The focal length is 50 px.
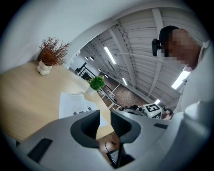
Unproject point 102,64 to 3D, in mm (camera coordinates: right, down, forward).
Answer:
(-456, -2191, 5098)

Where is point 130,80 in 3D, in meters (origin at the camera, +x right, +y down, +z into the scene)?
(2.002, -0.394, 4.068)

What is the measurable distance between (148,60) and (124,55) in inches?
44.46

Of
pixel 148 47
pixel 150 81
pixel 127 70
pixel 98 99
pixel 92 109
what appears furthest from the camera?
pixel 127 70

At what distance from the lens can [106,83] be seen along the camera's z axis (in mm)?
4919

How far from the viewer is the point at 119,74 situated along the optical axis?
4.607 metres

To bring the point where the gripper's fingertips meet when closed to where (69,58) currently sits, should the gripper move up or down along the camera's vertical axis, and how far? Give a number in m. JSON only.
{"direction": "up", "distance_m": 0.733}

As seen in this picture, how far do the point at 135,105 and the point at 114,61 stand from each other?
109.58 inches

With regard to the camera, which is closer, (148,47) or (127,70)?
(148,47)

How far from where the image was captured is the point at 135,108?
2156 mm

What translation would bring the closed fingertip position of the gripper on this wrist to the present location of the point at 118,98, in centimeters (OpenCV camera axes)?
(103.6, 111.8, 423.1)

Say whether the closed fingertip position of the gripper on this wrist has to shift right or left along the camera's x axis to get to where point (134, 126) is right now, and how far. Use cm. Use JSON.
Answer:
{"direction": "right", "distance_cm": 2.2}

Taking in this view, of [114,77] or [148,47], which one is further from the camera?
[114,77]

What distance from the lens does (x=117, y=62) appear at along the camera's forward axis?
3757 millimetres

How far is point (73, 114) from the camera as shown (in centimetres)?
20.7

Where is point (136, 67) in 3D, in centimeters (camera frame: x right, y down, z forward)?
(173.9, -108.4, 263.7)

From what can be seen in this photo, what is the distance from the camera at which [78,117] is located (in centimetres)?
6.6

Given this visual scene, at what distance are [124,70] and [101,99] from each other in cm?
370.9

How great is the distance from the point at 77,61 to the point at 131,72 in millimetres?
5018

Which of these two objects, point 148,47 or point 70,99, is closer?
point 70,99

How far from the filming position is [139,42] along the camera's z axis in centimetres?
137.3

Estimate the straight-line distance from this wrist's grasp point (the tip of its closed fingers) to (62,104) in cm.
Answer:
28.3

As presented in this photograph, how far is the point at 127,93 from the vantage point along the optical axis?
166.87 inches

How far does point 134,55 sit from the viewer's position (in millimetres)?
2119

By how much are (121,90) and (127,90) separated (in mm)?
484

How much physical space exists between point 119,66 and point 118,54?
1.351 meters

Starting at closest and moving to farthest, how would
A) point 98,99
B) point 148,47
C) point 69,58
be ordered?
point 98,99, point 69,58, point 148,47
